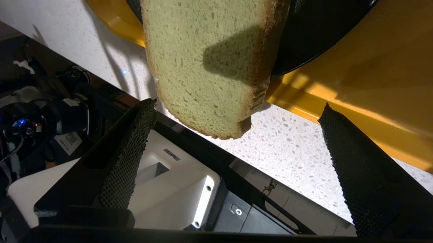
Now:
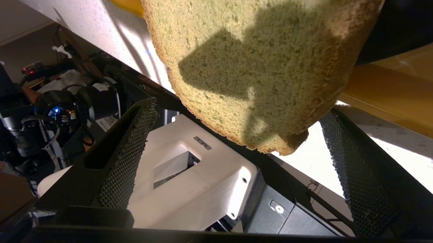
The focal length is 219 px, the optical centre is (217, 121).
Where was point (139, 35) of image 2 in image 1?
[125, 56]
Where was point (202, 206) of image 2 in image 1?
[170, 209]
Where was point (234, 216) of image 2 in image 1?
[198, 225]
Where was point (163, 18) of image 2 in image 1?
[159, 45]
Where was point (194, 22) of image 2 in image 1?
[181, 49]
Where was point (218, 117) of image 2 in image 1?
[192, 116]
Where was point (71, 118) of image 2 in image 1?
[37, 131]
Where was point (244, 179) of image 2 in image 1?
[208, 187]
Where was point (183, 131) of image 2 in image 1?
[154, 143]
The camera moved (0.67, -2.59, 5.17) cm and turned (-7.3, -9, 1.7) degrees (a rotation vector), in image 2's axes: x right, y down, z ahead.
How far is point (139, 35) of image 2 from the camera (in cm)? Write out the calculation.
Same point in image 1: (125, 56)
Lens distortion: small
Without the rotation = (125, 56) rotated by (7.3, 9, -1.7) degrees = (158, 31)
Parallax in x = 158 - 139 = 19 px
Pixels from centre = 158 - 217 = -59 px
Depth = (focal length * move right - pixels from centre * move ahead) / parallax = (219 * 0.67 - (-59) * 5.17) / 19 = (146.73 - (-305.03)) / 19 = 451.76 / 19 = 23.8 cm
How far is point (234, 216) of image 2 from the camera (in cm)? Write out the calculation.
Same point in image 1: (198, 225)
Lens distortion: small
Without the rotation = (198, 225) rotated by (7.3, 9, -1.7) degrees = (235, 193)
Parallax in y = 193 - 216 = -23 px
Pixels from centre = 193 - 121 = 72 px
Depth = (focal length * move down - pixels from centre * move ahead) / parallax = (219 * (-2.59) - 72 * 5.17) / (-23) = (-567.21 - 372.24) / (-23) = -939.45 / (-23) = 40.8 cm
